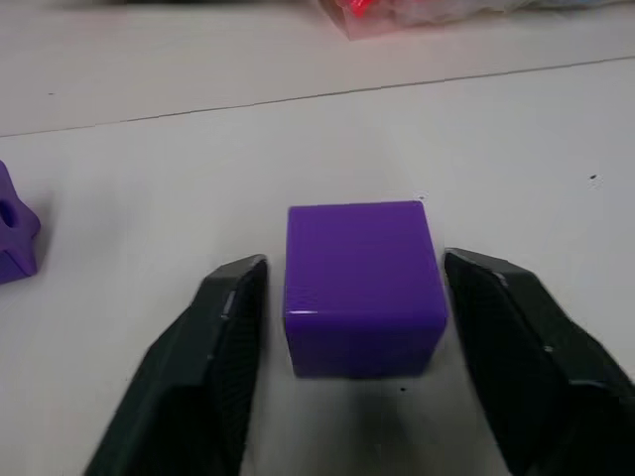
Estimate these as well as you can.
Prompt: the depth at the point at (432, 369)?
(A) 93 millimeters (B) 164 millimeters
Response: A

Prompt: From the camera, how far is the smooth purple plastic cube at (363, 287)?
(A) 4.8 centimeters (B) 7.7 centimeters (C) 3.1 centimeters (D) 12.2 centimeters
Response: B

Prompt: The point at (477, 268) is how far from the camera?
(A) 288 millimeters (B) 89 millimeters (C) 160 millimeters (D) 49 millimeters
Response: B

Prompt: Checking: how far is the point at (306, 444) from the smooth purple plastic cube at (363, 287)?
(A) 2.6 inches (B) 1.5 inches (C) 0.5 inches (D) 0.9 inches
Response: B

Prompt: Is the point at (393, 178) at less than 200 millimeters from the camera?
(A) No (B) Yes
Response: B

